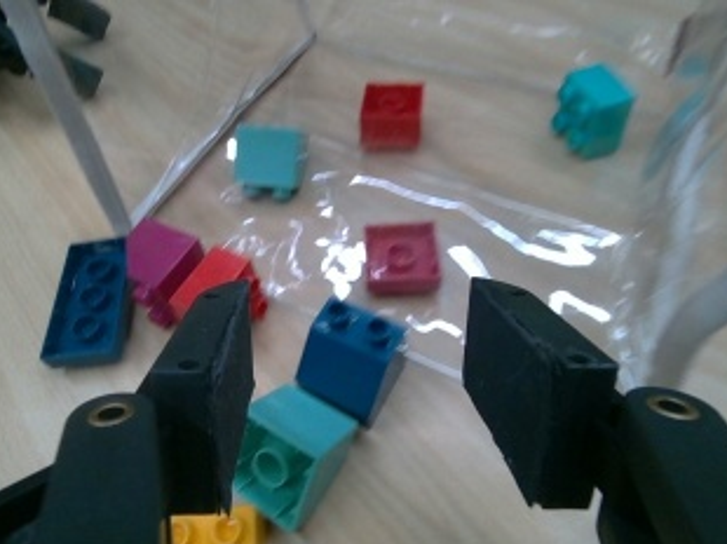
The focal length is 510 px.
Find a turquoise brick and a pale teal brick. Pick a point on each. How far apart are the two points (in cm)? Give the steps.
Turquoise brick: at (594, 109), depth ≈ 23.5 cm
Pale teal brick: at (270, 155), depth ≈ 25.2 cm
Difference in the image plane ≈ 15.3 cm
Depth difference = 25.2 − 23.5 = 1.7 cm
Total distance = √(difference in the image plane² + depth difference²) = √(15.3² + 1.7²) = 15.4 cm
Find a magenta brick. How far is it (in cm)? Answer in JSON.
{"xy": [162, 259], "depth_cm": 21.1}
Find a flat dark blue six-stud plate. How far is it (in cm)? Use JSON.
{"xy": [90, 301], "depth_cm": 23.3}
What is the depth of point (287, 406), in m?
0.176
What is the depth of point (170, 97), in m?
0.335
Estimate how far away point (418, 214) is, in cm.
24.9
